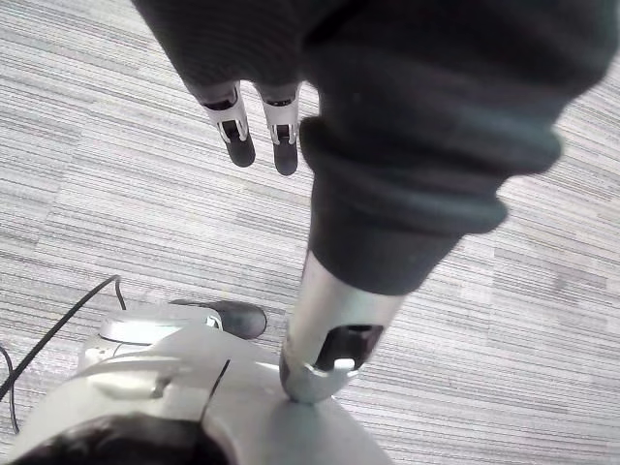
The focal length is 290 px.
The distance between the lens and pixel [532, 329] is 703 mm.
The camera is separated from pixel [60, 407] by 99 mm.
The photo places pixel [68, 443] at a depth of 83 mm.
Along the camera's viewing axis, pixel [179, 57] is 88 mm out.
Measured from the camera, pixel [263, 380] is 125 mm away.
